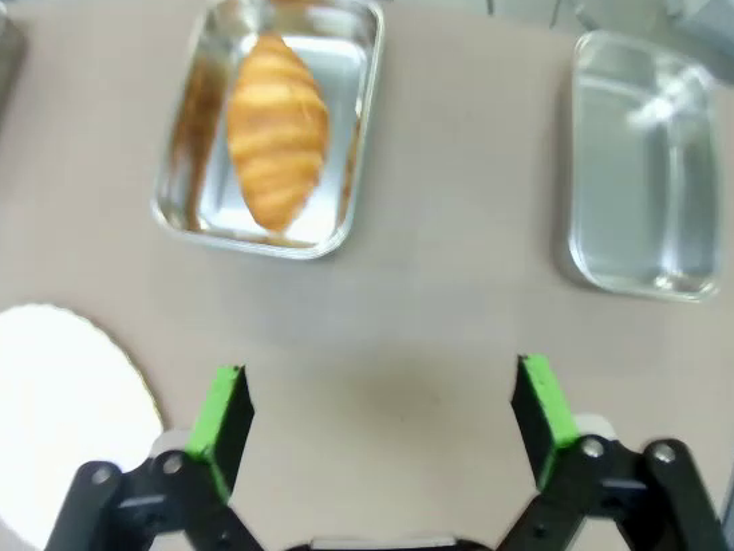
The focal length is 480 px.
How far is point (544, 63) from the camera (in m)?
0.346
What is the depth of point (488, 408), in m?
0.317
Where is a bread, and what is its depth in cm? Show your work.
Pixel: (277, 115)
Edge pixels: (228, 133), (327, 133)
Size in pixels = 327 - 228 = 99 px
Actual size: about 6.6 cm
Distance = focal length * actual size / size in pixels = 480 * 6.6 / 99 = 32.0 cm
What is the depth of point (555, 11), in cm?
131.2
